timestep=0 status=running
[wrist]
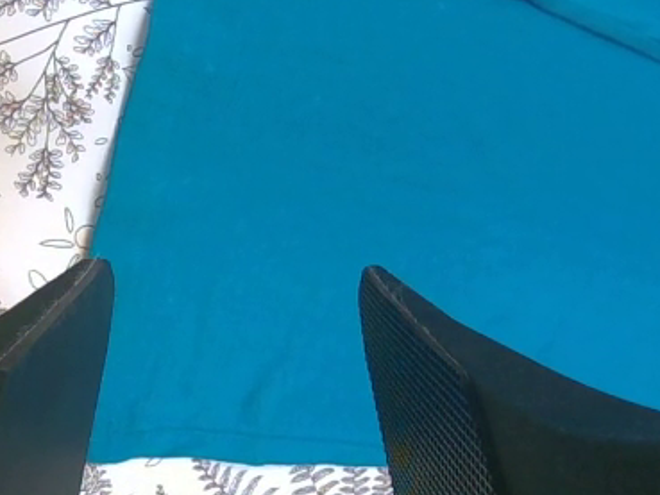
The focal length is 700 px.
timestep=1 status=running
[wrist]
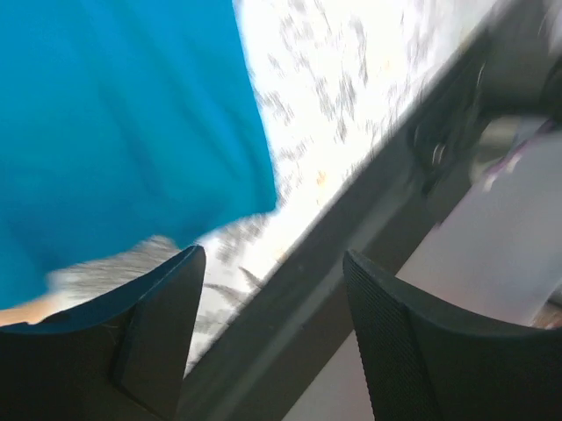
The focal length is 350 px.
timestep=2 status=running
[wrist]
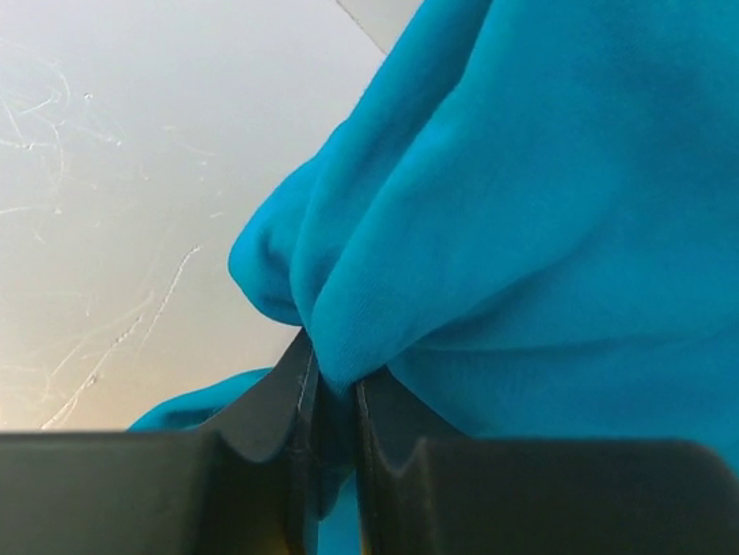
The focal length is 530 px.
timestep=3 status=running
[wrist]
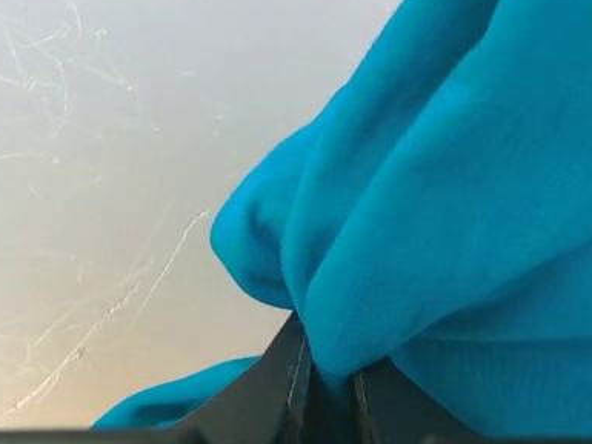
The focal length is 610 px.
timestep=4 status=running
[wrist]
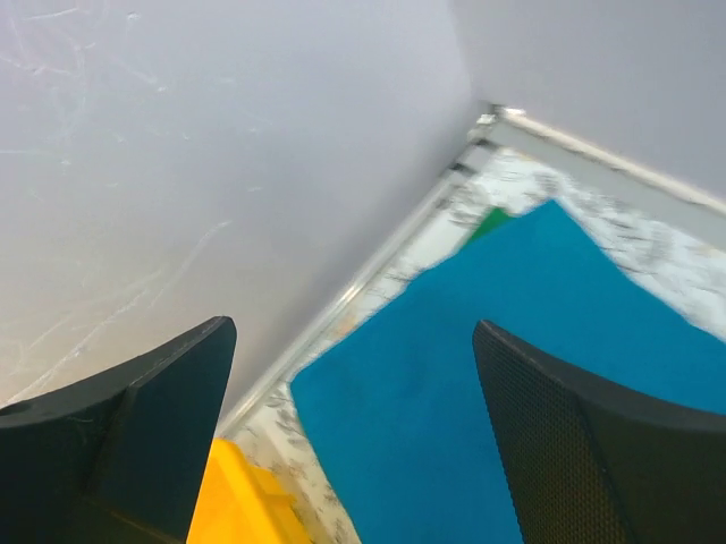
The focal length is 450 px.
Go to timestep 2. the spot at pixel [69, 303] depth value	0.333 metres
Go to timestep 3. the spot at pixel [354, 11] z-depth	0.407 metres
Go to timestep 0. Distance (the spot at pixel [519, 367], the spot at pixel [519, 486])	0.028 metres
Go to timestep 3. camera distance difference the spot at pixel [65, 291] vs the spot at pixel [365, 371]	0.251 metres
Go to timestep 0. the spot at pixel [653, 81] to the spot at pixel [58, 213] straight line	0.342 metres
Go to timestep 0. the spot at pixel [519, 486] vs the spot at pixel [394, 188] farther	the spot at pixel [394, 188]
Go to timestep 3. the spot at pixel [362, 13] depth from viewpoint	0.410 metres
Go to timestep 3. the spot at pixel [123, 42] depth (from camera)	0.338 metres
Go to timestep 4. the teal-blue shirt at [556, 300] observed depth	0.277 metres
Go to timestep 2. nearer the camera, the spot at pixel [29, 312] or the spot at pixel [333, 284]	the spot at pixel [333, 284]
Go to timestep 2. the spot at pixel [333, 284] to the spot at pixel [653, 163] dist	0.098 metres
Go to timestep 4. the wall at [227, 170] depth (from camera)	0.263 metres
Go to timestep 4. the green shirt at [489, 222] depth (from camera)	0.329 metres
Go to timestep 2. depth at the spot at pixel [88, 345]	0.346 metres
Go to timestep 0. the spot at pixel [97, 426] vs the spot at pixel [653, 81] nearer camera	the spot at pixel [97, 426]
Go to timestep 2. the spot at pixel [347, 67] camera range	0.417 metres
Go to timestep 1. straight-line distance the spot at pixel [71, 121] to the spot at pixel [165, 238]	0.079 metres
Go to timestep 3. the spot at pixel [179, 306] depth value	0.394 metres
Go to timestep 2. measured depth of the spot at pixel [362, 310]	0.115 metres
